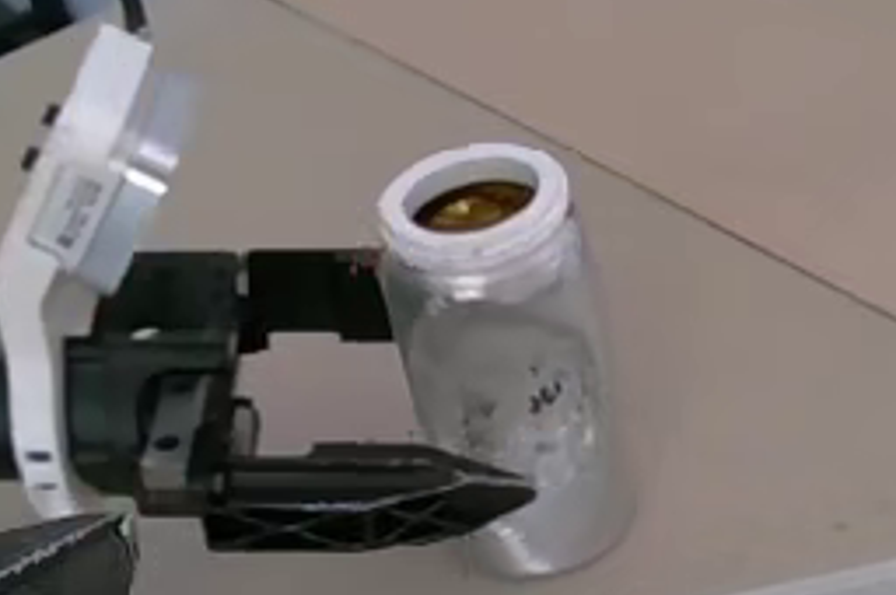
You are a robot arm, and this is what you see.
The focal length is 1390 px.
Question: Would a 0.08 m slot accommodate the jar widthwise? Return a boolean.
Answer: True

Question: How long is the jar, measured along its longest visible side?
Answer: About 0.115 m

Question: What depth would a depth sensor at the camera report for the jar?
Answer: About 0.329 m

